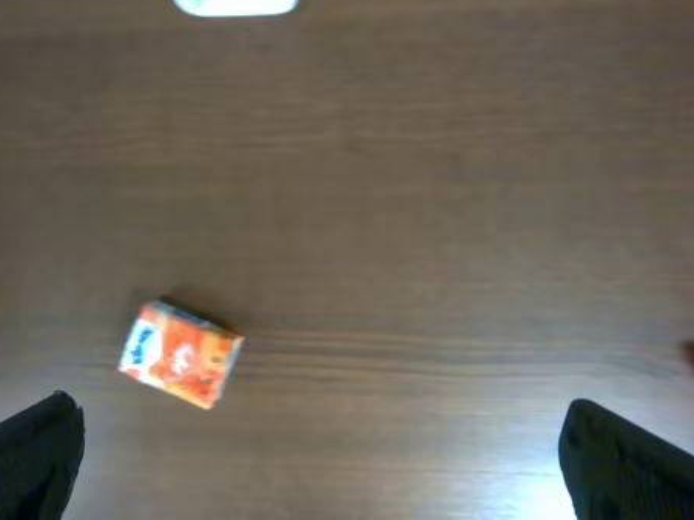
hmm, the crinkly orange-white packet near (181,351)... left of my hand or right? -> Left, that's it.
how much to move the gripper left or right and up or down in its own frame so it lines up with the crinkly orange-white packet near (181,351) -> Move the gripper 10.0 centimeters to the left and 14.7 centimeters down.
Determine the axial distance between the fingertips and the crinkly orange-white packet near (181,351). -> Roughly 21.8 centimeters ahead of the tips.
